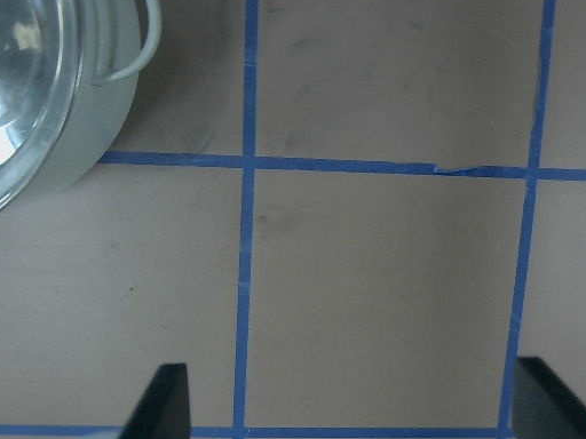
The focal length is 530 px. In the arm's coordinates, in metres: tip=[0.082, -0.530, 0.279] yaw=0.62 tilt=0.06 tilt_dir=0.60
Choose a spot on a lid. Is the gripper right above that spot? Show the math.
Lid: at (7, 9)
Spot straight below the gripper: (301, 215)
Gap right in the image ≈ -0.196 m
Gap up in the image ≈ 0.155 m
Image right, in the arm's axes = (cos(yaw), sin(yaw)) = (cos(0.62), sin(0.62)) = (0.814, 0.581)
Image up, in the arm's axes = (-sin(yaw), cos(yaw)) = (-0.581, 0.814)
Move = gap right × image right + gap up × image up = -0.196 × (0.814, 0.581) + 0.155 × (-0.581, 0.814) = (-0.250, 0.012) m
Goal = tip + move = (0.082, -0.530) + (-0.250, 0.012) = (-0.168, -0.518) m
Length of the move = √((-0.250)² + 0.012²) = 0.250 m
Lined up (within 0.02 m)? 0.250 ≥ 0.02, so no
